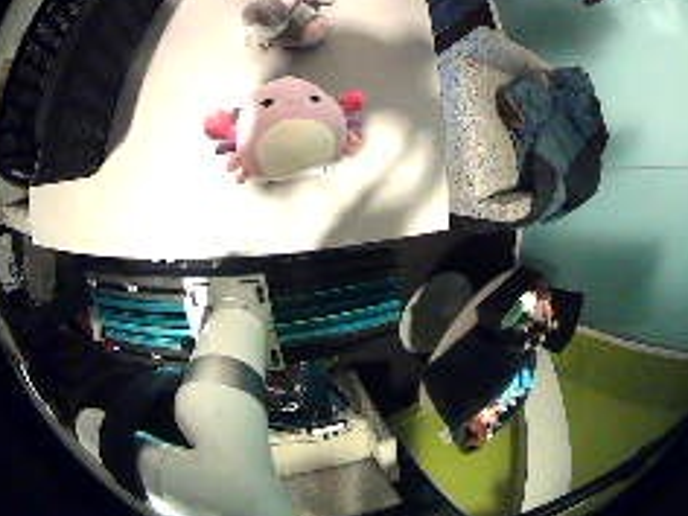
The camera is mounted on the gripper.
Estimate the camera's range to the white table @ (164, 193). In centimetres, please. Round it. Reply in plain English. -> Estimated at 23 centimeters.
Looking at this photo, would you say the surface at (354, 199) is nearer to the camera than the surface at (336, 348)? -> yes
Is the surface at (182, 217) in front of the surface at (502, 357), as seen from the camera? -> yes
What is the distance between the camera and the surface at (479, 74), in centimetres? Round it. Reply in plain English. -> 61 centimeters or so.
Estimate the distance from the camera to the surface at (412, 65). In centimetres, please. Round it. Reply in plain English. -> Roughly 26 centimeters from the viewpoint.
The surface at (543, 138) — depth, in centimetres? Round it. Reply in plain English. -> That's 68 centimeters.
